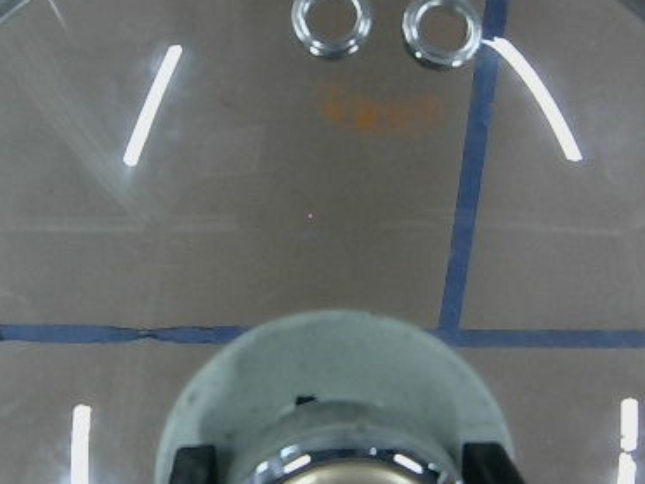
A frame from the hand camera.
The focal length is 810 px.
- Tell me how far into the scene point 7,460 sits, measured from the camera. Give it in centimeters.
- 35.8 centimeters
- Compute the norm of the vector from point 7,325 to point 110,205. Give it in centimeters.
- 7.5 centimeters
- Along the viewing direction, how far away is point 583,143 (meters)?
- 0.342 meters
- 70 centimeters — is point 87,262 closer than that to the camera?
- yes
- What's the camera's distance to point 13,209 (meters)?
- 0.324 meters
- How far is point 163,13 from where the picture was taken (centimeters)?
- 28.7 centimeters
